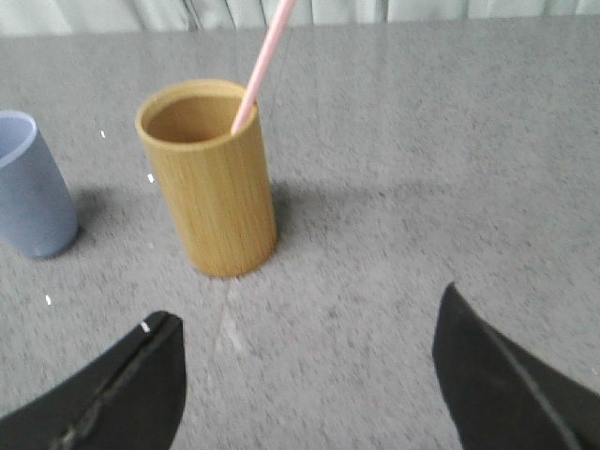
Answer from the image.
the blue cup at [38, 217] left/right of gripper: Left
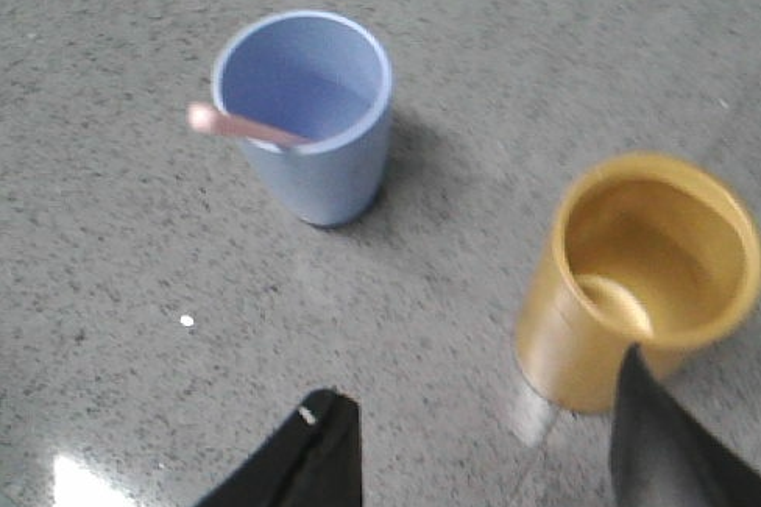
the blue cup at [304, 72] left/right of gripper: Left
